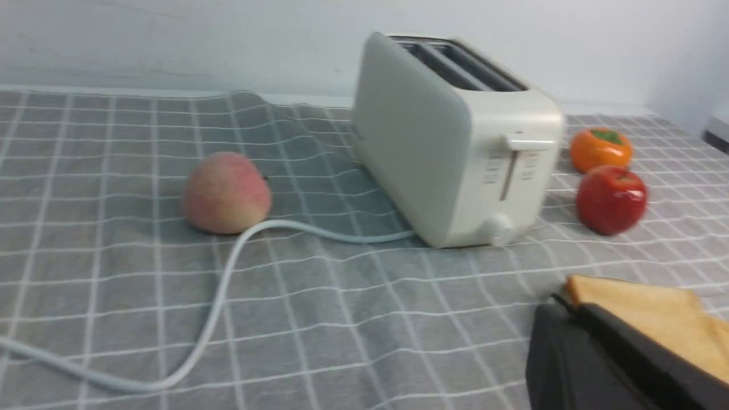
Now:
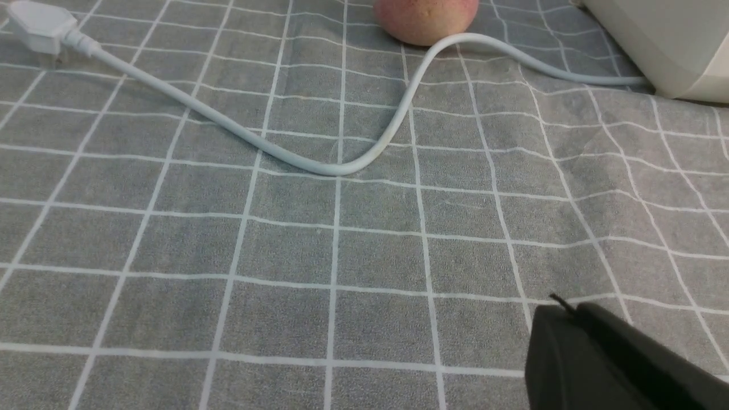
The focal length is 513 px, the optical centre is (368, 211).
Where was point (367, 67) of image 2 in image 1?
[181, 264]
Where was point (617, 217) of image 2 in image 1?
[401, 376]
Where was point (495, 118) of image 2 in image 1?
[299, 296]
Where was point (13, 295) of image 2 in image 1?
out of view
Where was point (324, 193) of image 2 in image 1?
out of view
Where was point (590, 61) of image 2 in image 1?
[374, 221]
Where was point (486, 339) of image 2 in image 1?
out of view
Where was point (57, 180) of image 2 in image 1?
out of view
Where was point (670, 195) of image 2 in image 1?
[440, 338]
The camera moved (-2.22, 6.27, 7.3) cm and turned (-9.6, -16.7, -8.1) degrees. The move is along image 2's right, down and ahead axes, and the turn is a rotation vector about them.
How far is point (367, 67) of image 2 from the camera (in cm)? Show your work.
Same point in image 1: (181, 264)
Lens distortion: small
Corrected for the turn = (181, 264) rotated by (9.6, 16.7, 8.1) degrees = (339, 162)
Parallax in y = 162 − 67 = 95 px
Pixels from centre = 162 − 211 = -49 px
Depth = (focal length × move down − pixels from centre × move ahead) ÷ parallax = (513 × 6.27 − (-49) × 7.3) ÷ 95 = (3216.51 − (-357.7)) ÷ 95 = 3574.21 ÷ 95 = 37.6 cm
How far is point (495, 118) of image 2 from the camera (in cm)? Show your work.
Same point in image 1: (299, 296)
Lens distortion: small
Corrected for the turn = (299, 296) rotated by (9.6, 16.7, 8.1) degrees = (444, 209)
Parallax in y = 209 − 118 = 91 px
Pixels from centre = 209 − 211 = -2 px
Depth = (focal length × move down − pixels from centre × move ahead) ÷ parallax = (513 × 6.27 − (-2) × 7.3) ÷ 91 = (3216.51 − (-14.6)) ÷ 91 = 3231.11 ÷ 91 = 35.5 cm
